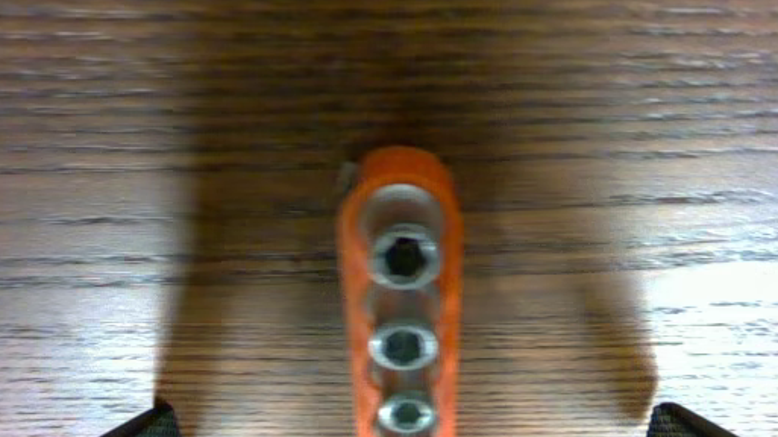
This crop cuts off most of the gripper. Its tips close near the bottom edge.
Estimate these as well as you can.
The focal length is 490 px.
To get the tool pointing straight at the orange socket rail at pixel (396,164), which way do I go and by how much?
=> 0.2 centimeters left, 5.5 centimeters up
